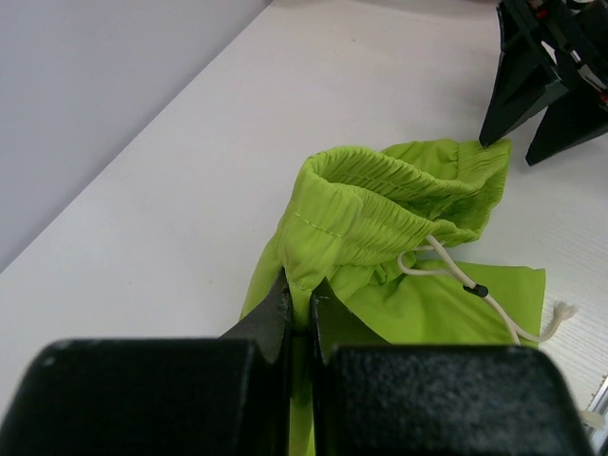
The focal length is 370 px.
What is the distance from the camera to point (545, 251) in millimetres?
367

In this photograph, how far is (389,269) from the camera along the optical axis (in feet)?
1.169

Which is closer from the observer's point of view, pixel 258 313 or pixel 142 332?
pixel 258 313

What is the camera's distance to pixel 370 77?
549 millimetres

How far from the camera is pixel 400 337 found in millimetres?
345

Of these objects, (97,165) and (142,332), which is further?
(97,165)

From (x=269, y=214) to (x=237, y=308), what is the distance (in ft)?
0.413

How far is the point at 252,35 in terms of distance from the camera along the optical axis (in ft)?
2.276

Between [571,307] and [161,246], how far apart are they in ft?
1.564

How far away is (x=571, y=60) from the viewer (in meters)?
0.297

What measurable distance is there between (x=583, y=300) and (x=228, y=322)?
1.167 feet

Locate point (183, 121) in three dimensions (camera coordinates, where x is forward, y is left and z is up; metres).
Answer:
(0.638, 0.194, 0.179)

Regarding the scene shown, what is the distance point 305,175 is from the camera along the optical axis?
5.03 inches

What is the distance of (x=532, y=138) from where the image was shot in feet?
1.398

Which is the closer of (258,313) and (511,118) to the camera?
(258,313)

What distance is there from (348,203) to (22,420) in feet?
0.327

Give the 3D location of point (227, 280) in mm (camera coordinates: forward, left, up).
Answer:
(464, 89, -64)

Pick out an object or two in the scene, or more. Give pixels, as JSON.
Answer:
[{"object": "green shorts", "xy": [380, 199]}]
